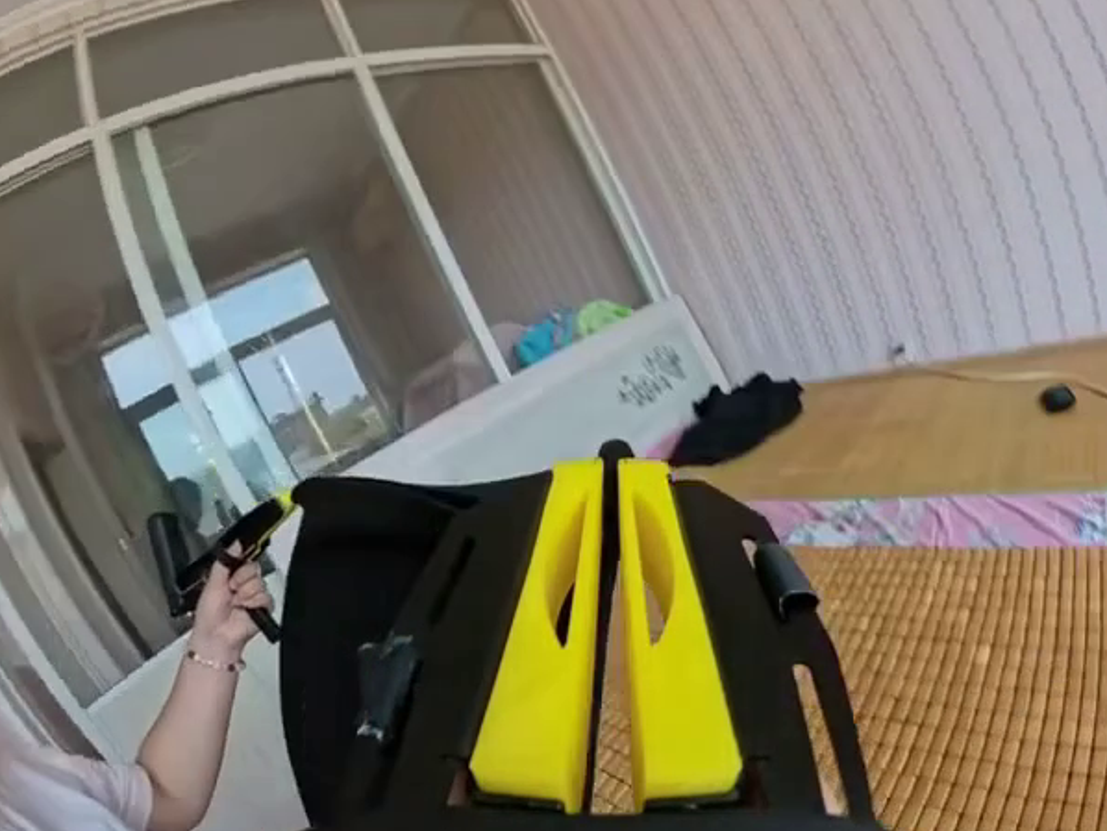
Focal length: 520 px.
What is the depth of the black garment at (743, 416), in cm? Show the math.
Real span: about 45.4 cm
Opposite edges: (681, 435), (800, 399)
Span in the image = sqrt((800 - 681)^2 + (435 - 399)^2) = 124 px
Distance = focal length * real span / span in the image = 520 * 45.4 / 124 = 190.4 cm
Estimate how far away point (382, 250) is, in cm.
160.7
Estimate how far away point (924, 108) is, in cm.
123.6
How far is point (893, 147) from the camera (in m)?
1.37
